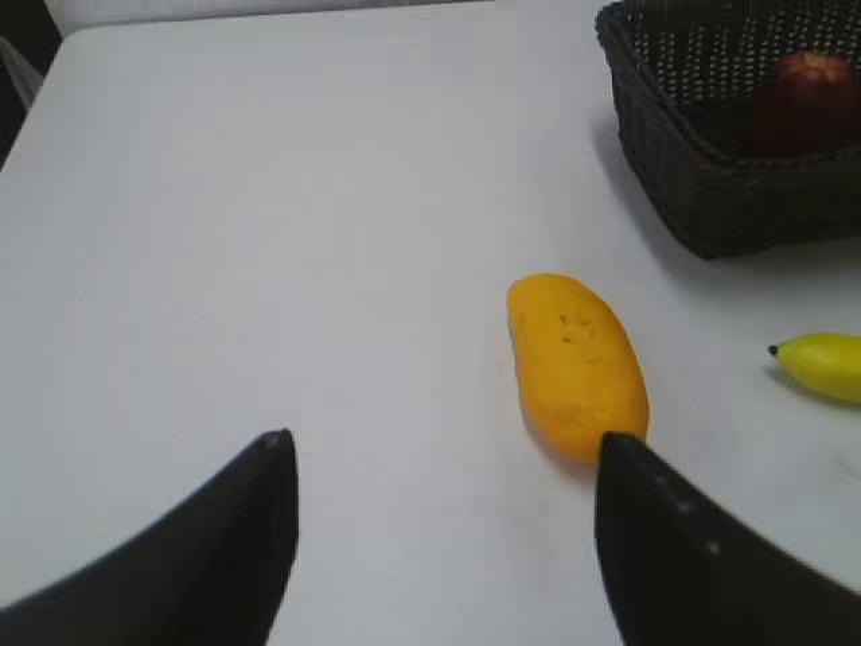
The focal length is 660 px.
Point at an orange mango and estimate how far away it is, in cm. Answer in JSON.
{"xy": [577, 365], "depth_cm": 35.5}
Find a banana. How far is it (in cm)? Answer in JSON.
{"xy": [824, 365], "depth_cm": 38.4}
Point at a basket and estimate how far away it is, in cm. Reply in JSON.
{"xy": [700, 189], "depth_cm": 42.2}
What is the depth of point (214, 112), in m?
0.572
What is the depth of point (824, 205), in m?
0.434
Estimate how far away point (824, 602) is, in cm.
6.9
